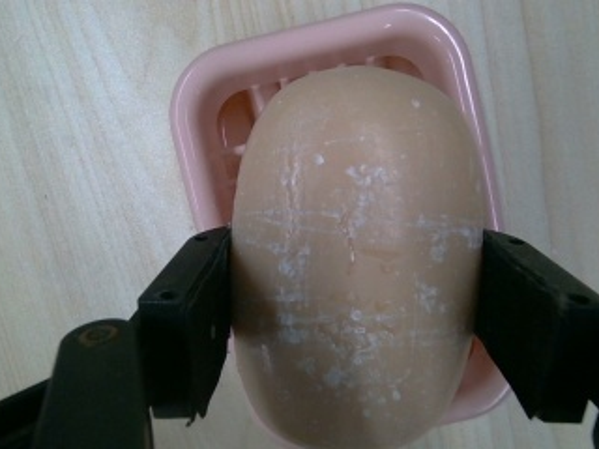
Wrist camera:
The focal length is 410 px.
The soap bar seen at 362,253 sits 7 cm from the camera.
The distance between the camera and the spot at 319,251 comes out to 7 cm.
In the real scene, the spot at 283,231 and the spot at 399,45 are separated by 7 cm, point to point.
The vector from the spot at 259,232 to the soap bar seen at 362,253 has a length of 2 cm.
